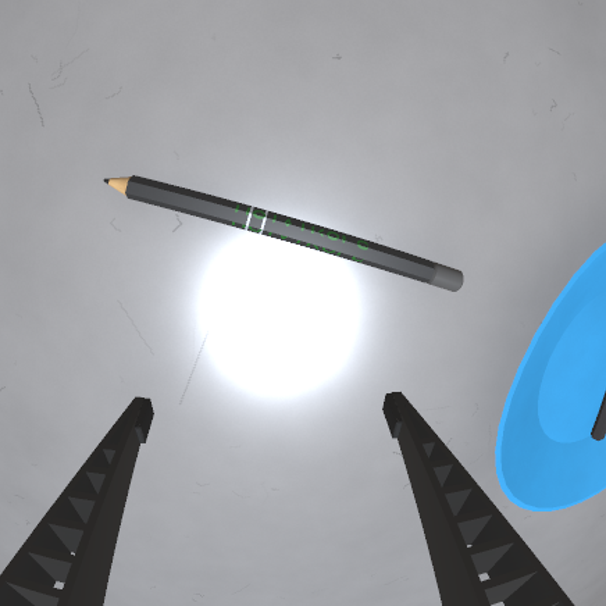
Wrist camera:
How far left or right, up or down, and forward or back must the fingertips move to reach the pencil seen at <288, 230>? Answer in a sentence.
Go 0.007 m to the right, 0.062 m up and 0.021 m forward.
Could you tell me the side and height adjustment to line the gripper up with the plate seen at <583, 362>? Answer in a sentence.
Translate 0.160 m to the right and 0.001 m up.
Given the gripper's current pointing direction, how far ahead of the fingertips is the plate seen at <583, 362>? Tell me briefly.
Approx. 0.010 m.
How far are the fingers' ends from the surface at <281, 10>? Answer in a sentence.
The gap is 0.149 m.
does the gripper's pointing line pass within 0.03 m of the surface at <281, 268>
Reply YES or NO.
NO
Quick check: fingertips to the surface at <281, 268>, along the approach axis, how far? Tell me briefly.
About 0.026 m along the axis.
